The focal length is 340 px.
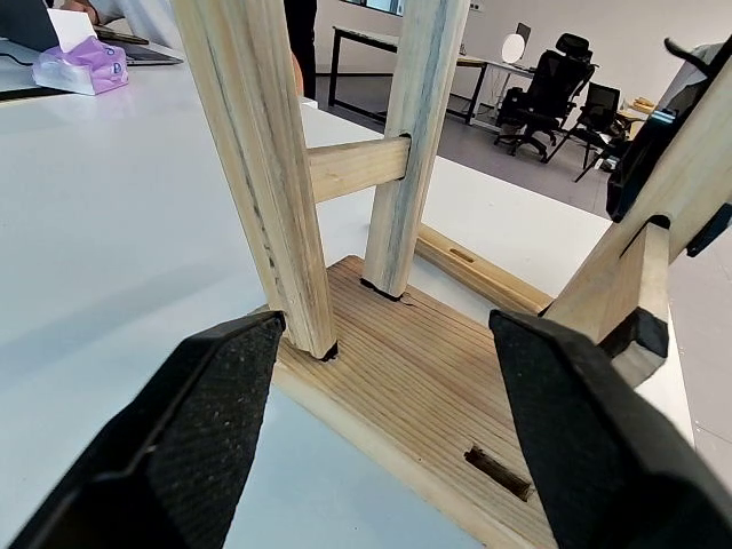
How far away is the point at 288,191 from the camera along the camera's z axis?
0.15 metres

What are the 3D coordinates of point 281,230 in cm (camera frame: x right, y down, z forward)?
(-4.4, -3.1, 16.0)

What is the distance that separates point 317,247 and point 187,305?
156 millimetres

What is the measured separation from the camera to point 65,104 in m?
0.52

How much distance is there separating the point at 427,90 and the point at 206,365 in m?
0.20

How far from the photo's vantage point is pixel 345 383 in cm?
22.0

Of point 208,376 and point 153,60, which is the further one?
point 153,60

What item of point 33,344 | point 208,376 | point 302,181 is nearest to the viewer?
point 208,376

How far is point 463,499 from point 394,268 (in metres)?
0.16

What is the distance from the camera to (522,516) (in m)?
0.18

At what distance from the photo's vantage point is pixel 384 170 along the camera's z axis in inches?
8.29

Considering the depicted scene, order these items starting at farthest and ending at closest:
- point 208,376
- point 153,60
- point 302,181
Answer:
1. point 153,60
2. point 302,181
3. point 208,376

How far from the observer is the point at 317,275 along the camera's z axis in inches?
7.37

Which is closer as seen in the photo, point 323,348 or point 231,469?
point 231,469

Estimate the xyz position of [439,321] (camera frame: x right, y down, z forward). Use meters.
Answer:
(0.052, 0.021, 0.283)

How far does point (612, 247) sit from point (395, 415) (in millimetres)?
159

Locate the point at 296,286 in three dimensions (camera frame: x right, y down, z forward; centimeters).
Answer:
(-4.3, -0.5, 18.5)

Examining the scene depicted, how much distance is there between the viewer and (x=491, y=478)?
0.19 meters

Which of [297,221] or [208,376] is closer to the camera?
[208,376]

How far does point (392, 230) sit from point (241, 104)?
0.15 metres

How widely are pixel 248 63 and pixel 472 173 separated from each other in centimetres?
59.3

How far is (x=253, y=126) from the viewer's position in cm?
12.8

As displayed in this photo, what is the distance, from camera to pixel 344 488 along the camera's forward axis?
0.20 m
